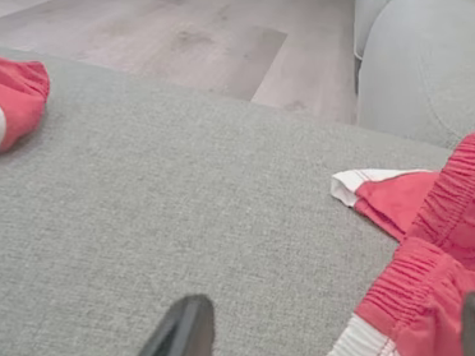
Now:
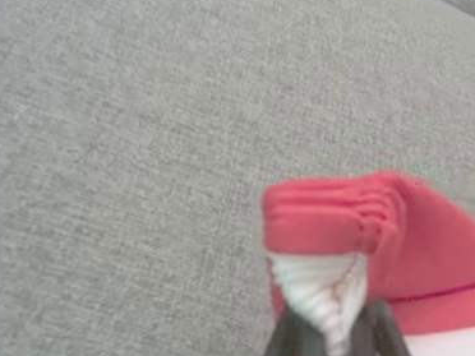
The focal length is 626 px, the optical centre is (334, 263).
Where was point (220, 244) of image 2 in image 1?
[353, 254]
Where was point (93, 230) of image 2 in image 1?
[294, 250]
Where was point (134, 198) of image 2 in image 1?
[309, 238]
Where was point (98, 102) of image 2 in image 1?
[281, 205]
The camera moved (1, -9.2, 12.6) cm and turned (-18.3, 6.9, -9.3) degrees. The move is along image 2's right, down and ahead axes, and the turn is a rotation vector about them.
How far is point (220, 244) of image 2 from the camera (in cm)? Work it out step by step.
Match in image 1: (353, 254)
Lens distortion: small
Without the rotation = (353, 254) rotated by (18.3, -6.9, 9.3) degrees = (294, 43)
Disparity in y = 43 - 244 = -201 px
Pixels from centre = 43 - 263 = -220 px
Depth = (focal length * move down - pixels from centre * move ahead) / disparity = (626 * (-9.2) - (-220) * 12.6) / (-201) = (-5759.2 - (-2772)) / (-201) = -2987.2 / (-201) = 14.9 cm
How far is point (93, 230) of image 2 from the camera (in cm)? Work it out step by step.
Match in image 1: (294, 250)
Lens distortion: small
Without the rotation = (294, 250) rotated by (18.3, -6.9, 9.3) degrees = (232, 27)
Disparity in y = 27 - 230 = -203 px
Pixels from centre = 27 - 263 = -236 px
Depth = (focal length * move down - pixels from centre * move ahead) / disparity = (626 * (-9.2) - (-236) * 12.6) / (-203) = (-5759.2 - (-2973.6)) / (-203) = -2785.6 / (-203) = 13.7 cm
